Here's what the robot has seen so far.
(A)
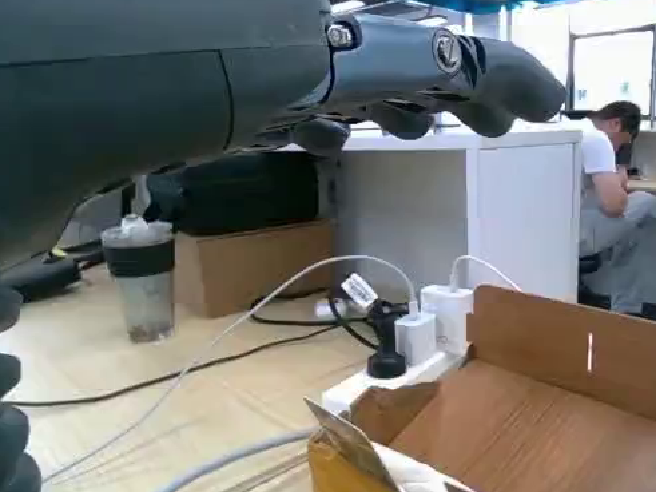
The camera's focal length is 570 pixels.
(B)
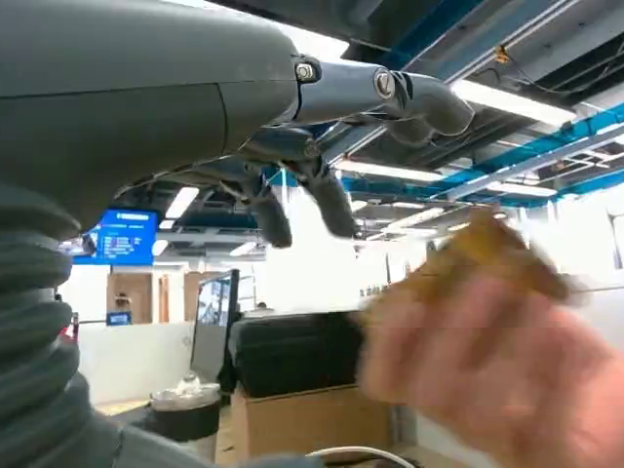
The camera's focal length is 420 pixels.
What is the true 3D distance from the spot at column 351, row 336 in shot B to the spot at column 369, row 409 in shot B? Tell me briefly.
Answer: About 11.3 centimetres, straight-line.
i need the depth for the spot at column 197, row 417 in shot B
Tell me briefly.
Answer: Roughly 53.4 centimetres.
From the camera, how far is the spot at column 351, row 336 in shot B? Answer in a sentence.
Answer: Its depth is about 64.2 centimetres.
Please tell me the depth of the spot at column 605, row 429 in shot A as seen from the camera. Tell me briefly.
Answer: 32.0 centimetres, roughly.
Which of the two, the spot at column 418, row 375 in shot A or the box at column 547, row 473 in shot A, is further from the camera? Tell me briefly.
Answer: Farther: the spot at column 418, row 375 in shot A
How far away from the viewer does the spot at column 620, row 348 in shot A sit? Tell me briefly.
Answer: Looks like 32.2 centimetres.
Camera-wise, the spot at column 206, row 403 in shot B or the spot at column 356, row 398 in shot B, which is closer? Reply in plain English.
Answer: Should be the spot at column 206, row 403 in shot B.
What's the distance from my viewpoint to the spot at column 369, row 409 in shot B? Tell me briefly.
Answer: About 62.6 centimetres from the camera.
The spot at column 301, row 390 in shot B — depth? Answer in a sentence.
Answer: I'd say 61.8 centimetres.
